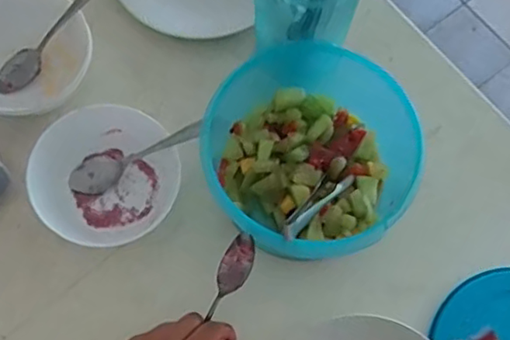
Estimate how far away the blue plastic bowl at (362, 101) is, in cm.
58.9
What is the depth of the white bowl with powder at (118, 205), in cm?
60.8
